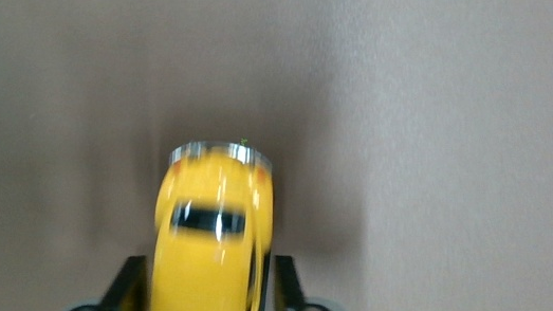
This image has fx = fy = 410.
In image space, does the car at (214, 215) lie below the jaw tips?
No.
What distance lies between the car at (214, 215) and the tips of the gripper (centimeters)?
Roughly 4.8 cm.
